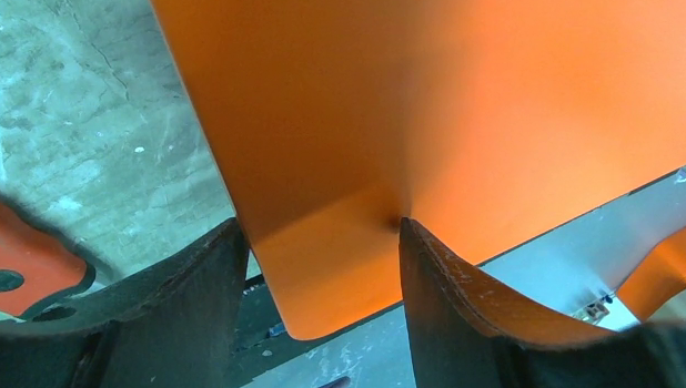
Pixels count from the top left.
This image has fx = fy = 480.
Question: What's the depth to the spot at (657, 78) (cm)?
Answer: 15.7cm or so.

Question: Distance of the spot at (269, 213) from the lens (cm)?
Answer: Depth: 13.3cm.

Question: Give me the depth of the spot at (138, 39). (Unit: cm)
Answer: Close to 14.3cm.

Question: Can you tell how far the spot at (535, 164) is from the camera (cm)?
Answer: 16.0cm.

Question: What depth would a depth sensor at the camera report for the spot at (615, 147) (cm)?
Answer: About 17.2cm.

